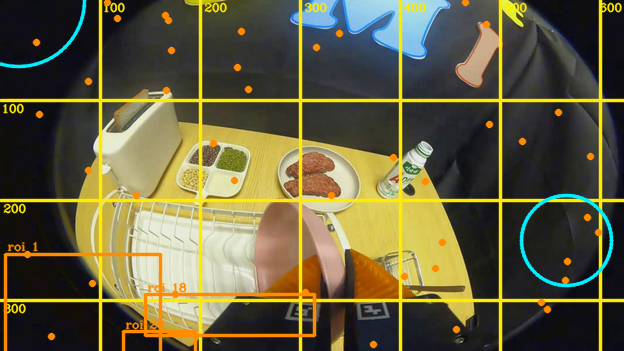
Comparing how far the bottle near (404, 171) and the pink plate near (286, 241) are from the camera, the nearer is the pink plate.
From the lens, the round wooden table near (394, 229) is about 395 millimetres away.
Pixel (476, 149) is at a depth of 559 millimetres.
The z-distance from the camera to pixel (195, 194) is 335 millimetres.
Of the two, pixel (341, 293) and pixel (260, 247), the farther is pixel (260, 247).
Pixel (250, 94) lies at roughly 448 millimetres from the camera.
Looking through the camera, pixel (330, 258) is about 110 millimetres away.
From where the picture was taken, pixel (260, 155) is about 456 millimetres away.
